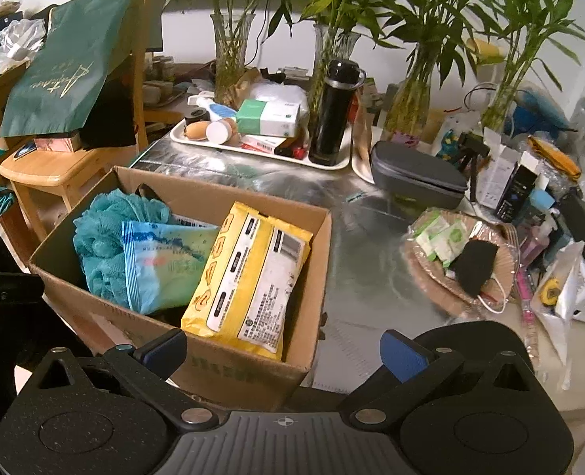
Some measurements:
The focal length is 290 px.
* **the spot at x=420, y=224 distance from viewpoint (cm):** 52
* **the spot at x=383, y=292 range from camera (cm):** 44
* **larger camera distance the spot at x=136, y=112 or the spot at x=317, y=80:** spot at x=136, y=112
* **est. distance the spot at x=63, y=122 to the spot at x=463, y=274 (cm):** 98
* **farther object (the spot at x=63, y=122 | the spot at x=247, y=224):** spot at x=63, y=122
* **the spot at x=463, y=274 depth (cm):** 44
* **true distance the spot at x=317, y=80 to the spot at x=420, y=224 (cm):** 41
